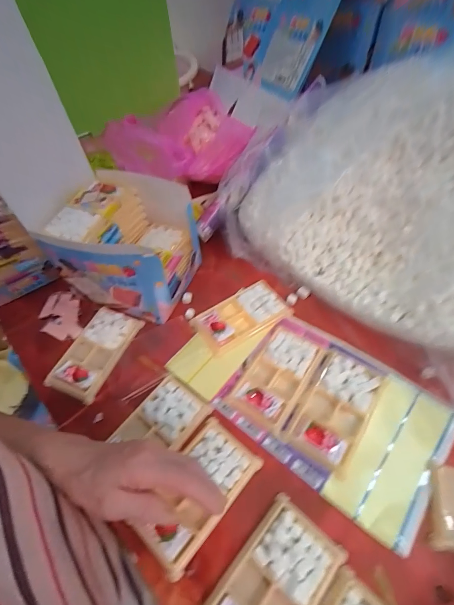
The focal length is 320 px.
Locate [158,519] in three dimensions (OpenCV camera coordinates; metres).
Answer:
(-0.057, 0.179, 0.267)

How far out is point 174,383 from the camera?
434 mm

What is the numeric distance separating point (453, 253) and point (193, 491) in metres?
0.437

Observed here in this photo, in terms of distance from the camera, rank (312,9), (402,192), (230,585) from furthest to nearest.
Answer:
(312,9)
(402,192)
(230,585)

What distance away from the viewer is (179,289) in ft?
1.712

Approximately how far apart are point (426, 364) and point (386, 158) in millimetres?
325

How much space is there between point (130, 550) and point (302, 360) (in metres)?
0.286

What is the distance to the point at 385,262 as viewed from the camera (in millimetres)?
507

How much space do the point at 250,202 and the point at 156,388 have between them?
334mm

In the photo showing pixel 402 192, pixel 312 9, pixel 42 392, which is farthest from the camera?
pixel 312 9

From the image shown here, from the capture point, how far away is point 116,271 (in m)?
0.428

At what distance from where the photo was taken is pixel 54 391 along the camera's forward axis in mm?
447

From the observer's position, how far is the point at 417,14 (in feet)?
1.689

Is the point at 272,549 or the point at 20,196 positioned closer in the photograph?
the point at 272,549

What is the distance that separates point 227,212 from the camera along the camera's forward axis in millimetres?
567

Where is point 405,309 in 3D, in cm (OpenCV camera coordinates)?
(23.2, 1.0, 42.1)

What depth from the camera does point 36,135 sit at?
0.512 m

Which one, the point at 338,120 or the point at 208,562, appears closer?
the point at 208,562

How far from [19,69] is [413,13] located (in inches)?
23.58

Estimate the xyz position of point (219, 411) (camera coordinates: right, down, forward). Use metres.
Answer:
(-0.010, 0.140, 0.416)

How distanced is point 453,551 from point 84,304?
55.8 centimetres

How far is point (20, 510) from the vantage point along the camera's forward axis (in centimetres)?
23.4

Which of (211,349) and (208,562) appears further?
(211,349)
